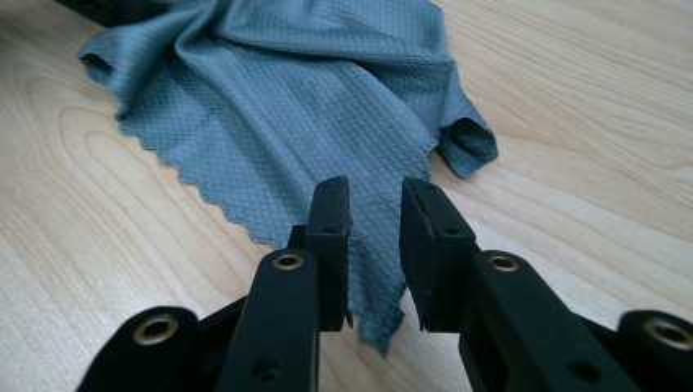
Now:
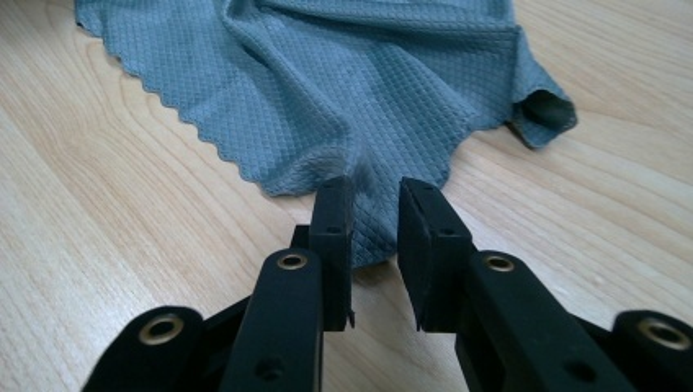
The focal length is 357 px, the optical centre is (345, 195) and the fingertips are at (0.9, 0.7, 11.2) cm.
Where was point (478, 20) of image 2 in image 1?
[415, 53]
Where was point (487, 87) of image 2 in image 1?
[420, 113]
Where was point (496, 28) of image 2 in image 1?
[432, 61]
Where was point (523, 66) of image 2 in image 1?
[453, 95]
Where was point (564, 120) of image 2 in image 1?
[487, 149]
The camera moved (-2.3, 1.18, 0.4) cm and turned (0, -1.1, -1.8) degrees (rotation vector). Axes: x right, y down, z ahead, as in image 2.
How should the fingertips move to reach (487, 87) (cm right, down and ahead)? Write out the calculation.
Match in image 1: (420, 113)
Lens distortion: small
Corrected for the turn = (420, 113) rotated by (0, 1.1, 1.8) degrees = (430, 115)
Shift in x = 430 - 487 = -57 px
Pixels from centre = 430 - 345 = 85 px
Depth = (focal length * move right - pixels from centre * move ahead) / shift = (357 * (-2.3) - 85 * 0.4) / (-57) = (-821.1 - 34) / (-57) = -855.1 / (-57) = 15.0 cm
Right of the camera = (x - centre x) * depth / focal length = (487 - 345) * 15.0 / 357 = 6.0 cm
Down from the camera = (y - centre y) * depth / focal length = (87 - 195) * 15.0 / 357 = -4.5 cm
Offset = (right, down, depth) - fingertips = (6.0, -4.5, 15.0) - (0.9, 0.7, 11.2) = (5.1, -5.2, 3.8) cm
If I closed now, would that point be between the fingertips? no
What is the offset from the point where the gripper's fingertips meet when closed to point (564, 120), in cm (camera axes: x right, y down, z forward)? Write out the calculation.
Match in image 1: (487, 149)
Lens distortion: small
Corrected for the turn = (487, 149) rotated by (0, 1.1, 1.8) degrees = (496, 153)
Shift in x = 496 - 564 = -68 px
Pixels from centre = 496 - 345 = 151 px
Depth = (focal length * move right - pixels from centre * move ahead) / shift = (357 * (-2.3) - 151 * 0.4) / (-68) = (-821.1 - 60.4) / (-68) = -881.5 / (-68) = 13.0 cm
Right of the camera = (x - centre x) * depth / focal length = (564 - 345) * 13.0 / 357 = 8.0 cm
Down from the camera = (y - centre y) * depth / focal length = (120 - 195) * 13.0 / 357 = -2.7 cm
Offset = (right, down, depth) - fingertips = (8.0, -2.7, 13.0) - (0.9, 0.7, 11.2) = (7.1, -3.4, 1.8) cm
If I closed now, would that point be between the fingertips? no
